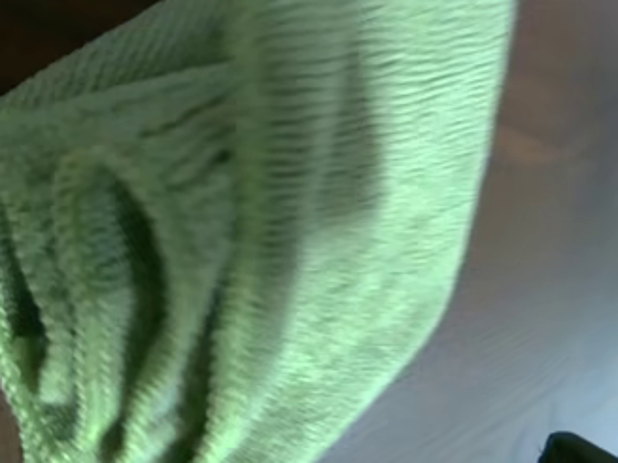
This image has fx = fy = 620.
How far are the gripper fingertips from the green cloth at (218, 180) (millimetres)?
43
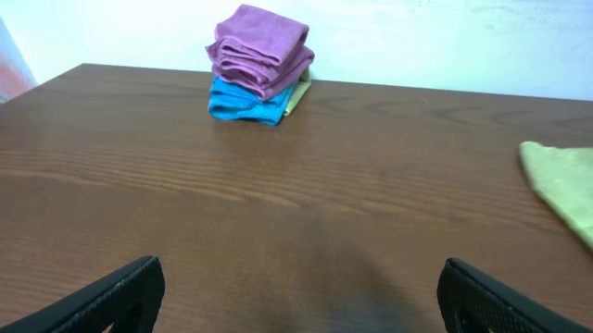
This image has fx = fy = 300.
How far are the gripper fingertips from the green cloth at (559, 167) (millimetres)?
443
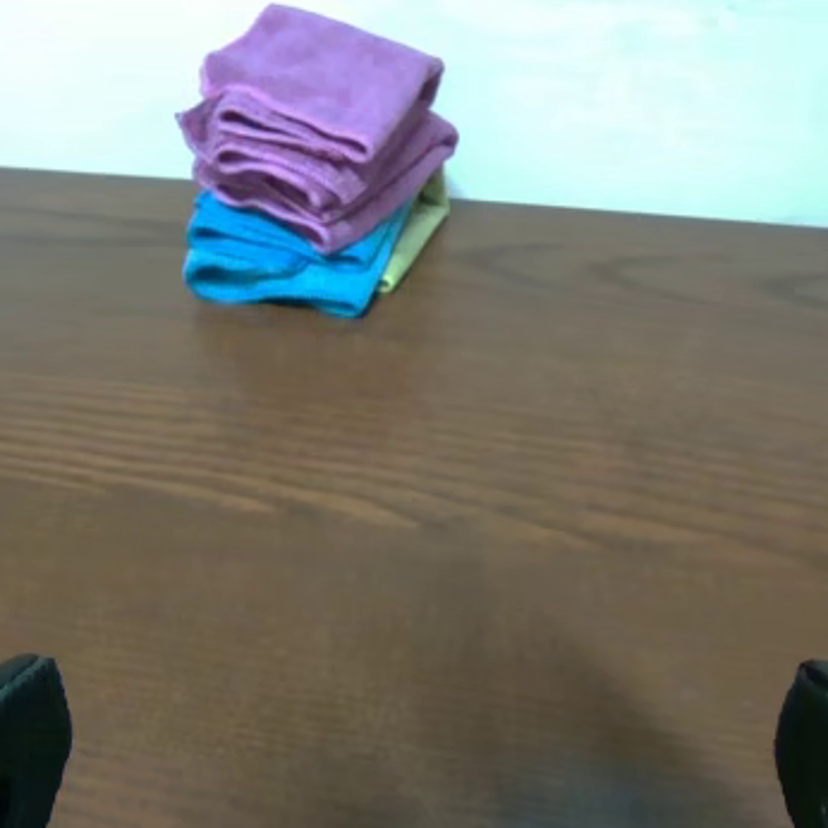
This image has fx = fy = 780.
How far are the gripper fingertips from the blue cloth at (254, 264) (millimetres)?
390
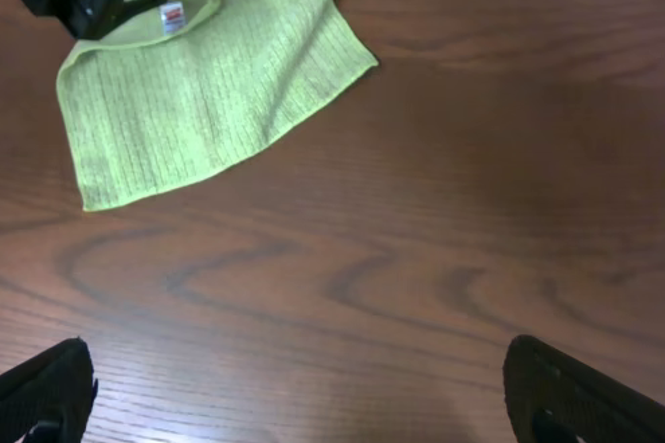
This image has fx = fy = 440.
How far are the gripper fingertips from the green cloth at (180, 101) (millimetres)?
348
